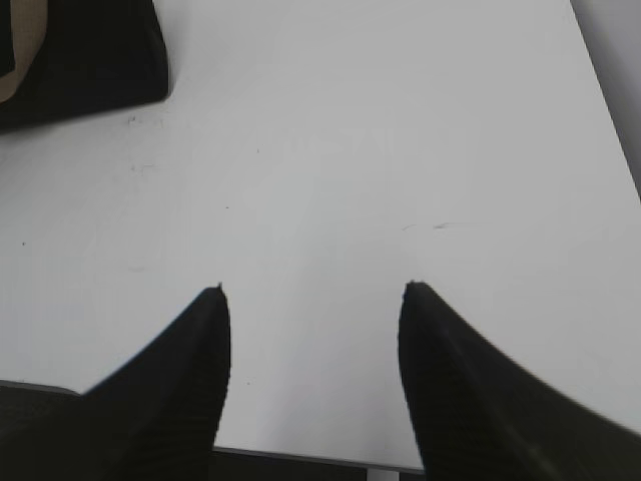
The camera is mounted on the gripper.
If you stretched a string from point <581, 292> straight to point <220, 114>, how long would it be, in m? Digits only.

0.340

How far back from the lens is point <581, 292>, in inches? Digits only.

14.9

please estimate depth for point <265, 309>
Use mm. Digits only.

357

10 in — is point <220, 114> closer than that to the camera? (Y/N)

N

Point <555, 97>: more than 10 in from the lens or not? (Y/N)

Y

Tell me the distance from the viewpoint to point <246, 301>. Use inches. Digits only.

14.1

